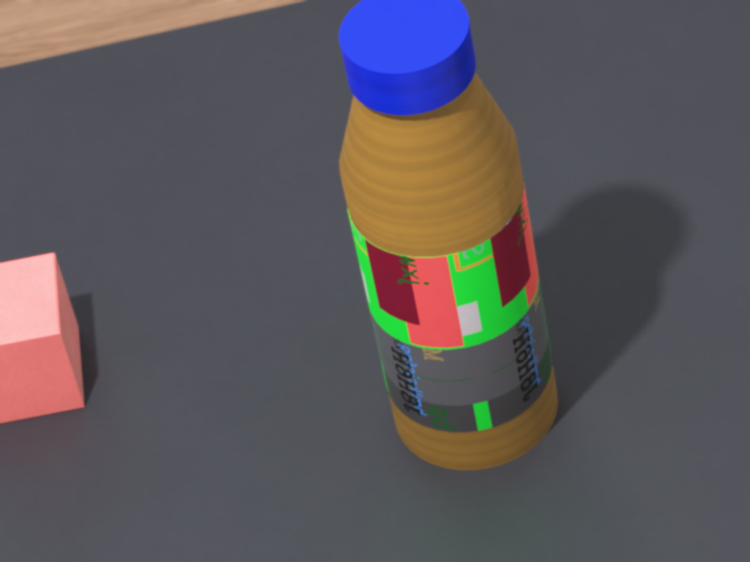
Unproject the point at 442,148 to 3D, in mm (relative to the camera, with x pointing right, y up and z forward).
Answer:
(15, 31, 711)

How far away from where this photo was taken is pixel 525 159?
860 millimetres

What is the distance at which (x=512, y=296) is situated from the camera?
2.454 ft

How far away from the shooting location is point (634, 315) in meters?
0.813

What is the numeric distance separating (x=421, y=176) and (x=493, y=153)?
0.019m

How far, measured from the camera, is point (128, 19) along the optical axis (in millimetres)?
2000

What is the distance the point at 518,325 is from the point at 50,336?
0.127 meters

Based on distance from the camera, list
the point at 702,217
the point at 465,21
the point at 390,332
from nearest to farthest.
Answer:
the point at 465,21
the point at 390,332
the point at 702,217

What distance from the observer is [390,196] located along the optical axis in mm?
719

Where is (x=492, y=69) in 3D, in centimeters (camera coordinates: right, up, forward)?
(3.4, 6.1, 88.8)

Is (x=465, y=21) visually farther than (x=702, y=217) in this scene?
No

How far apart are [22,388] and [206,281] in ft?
0.212

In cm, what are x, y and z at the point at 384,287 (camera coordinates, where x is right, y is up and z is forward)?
(0.2, -0.2, 74.4)

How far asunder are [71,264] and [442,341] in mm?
149

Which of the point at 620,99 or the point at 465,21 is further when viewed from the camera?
the point at 620,99

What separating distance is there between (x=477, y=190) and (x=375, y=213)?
0.025m

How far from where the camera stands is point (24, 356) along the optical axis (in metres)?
0.803

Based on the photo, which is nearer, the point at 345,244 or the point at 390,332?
the point at 390,332

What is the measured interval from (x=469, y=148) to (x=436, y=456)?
104 mm

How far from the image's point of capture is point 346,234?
2.790 feet

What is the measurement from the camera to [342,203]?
859 millimetres

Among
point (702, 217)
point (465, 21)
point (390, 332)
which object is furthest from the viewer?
point (702, 217)

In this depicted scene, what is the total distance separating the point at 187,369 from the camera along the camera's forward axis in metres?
0.824
